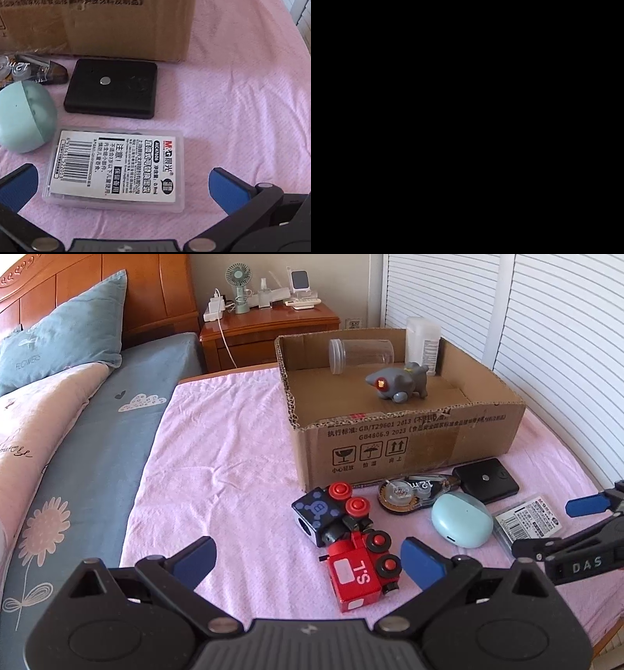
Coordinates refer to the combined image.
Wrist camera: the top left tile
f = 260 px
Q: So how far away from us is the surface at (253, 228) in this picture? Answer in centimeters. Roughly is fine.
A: about 7 centimeters
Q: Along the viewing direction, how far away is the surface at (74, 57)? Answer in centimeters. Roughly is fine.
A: about 22 centimeters
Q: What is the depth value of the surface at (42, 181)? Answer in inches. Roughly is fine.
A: about 6 inches
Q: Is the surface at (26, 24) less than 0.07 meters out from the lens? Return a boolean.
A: false
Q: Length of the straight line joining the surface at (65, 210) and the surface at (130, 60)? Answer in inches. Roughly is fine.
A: about 5 inches
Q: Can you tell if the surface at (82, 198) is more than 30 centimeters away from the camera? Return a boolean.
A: false
